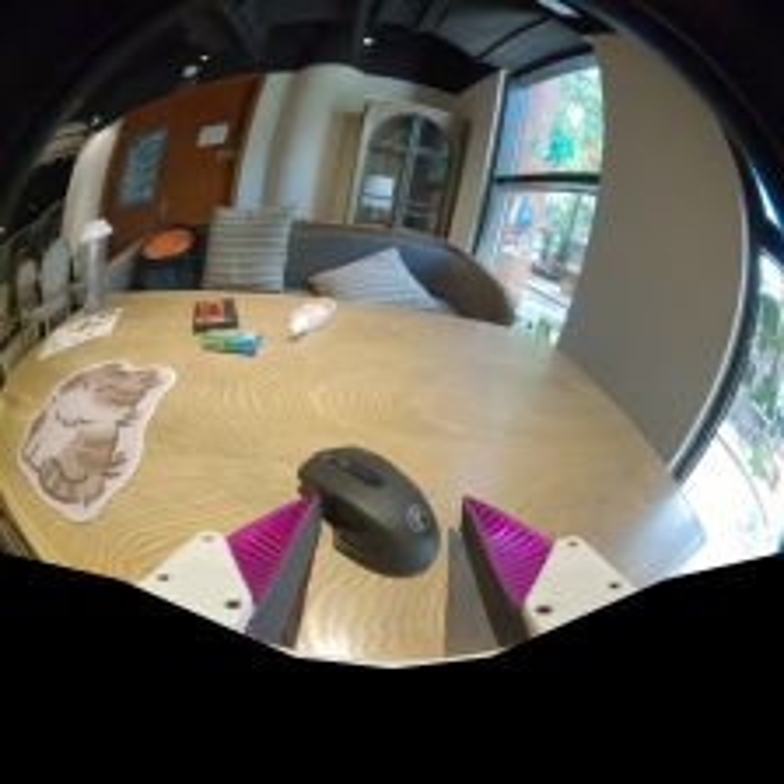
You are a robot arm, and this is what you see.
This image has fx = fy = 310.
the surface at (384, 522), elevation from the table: 4 cm
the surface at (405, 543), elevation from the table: 3 cm
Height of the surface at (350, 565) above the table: 0 cm
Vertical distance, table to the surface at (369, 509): 4 cm
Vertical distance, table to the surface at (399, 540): 3 cm
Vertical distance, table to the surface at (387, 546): 3 cm
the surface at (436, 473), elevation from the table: 0 cm
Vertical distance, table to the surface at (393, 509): 4 cm
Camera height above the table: 19 cm
